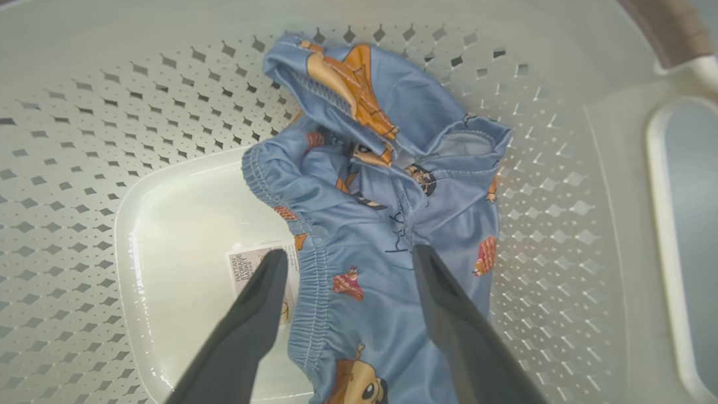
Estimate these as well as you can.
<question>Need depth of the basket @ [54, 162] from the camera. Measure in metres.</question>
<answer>roughly 0.150 metres</answer>
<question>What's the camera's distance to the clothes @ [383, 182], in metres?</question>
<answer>roughly 0.166 metres</answer>
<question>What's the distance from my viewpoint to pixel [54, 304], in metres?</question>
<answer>roughly 0.162 metres</answer>
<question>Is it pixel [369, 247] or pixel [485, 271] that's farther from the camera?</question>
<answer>pixel [485, 271]</answer>
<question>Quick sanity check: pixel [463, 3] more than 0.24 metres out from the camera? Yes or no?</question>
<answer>no</answer>
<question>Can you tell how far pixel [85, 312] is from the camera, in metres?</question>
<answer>roughly 0.178 metres</answer>
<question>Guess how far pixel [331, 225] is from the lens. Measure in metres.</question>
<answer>roughly 0.149 metres</answer>
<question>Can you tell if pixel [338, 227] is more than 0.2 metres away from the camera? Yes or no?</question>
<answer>no</answer>
